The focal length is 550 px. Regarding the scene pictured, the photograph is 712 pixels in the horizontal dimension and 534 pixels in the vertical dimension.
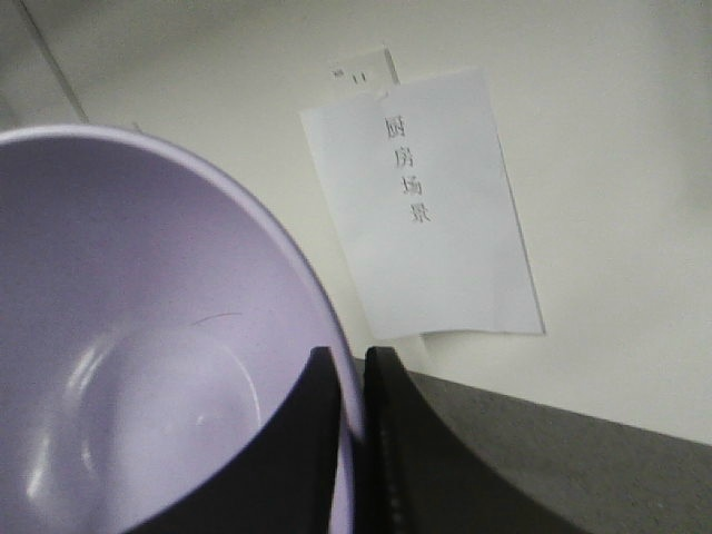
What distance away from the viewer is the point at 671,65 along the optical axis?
0.408 meters

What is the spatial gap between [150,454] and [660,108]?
1.406ft

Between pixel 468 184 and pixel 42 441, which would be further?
pixel 468 184

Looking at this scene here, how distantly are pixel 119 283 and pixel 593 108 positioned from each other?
0.417 meters

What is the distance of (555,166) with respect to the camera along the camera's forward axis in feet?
1.668

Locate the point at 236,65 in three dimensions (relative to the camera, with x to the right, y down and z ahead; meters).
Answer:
(-0.157, -0.235, 0.705)

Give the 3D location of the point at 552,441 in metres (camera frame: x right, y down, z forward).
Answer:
(0.215, 0.214, 0.624)

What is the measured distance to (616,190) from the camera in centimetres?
48.5

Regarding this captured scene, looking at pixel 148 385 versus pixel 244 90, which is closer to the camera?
pixel 148 385

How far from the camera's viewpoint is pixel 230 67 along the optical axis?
28.09 inches

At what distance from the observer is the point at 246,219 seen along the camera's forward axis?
0.455 feet

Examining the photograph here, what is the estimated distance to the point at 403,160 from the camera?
1.940 ft

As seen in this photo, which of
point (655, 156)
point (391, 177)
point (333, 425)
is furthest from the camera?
point (391, 177)

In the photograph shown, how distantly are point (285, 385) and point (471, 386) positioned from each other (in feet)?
2.116

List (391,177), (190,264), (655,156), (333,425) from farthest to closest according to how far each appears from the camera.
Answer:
(391,177) → (655,156) → (190,264) → (333,425)

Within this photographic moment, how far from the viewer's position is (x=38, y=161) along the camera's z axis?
12.5cm

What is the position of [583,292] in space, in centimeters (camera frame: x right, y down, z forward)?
(22.6, 4.3, 56.4)

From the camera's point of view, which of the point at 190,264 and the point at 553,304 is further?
the point at 553,304

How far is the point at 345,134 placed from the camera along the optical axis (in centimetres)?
59.9

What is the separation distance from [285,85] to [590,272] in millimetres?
404

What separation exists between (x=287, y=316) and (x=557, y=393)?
592mm

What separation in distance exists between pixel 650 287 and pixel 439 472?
51.2cm

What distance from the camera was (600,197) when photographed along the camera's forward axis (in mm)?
498
